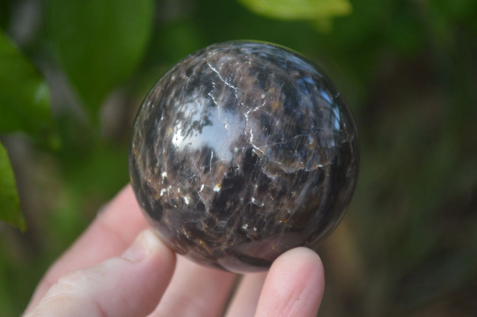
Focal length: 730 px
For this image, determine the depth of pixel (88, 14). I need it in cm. It's roughly 21.4 cm from the lens.
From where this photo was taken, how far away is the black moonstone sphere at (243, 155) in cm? The black moonstone sphere at (243, 155) sits about 19.3 cm away.
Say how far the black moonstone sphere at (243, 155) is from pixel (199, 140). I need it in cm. The distance is about 1.3 cm.
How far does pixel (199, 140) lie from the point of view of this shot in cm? Pixel (199, 140) sits about 19.4 cm away.
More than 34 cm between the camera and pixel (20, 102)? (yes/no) no
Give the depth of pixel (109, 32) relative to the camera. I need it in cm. Pixel (109, 32) sits about 21.6 cm away.
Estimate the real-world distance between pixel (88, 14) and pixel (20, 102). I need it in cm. Approximately 3.4 cm.
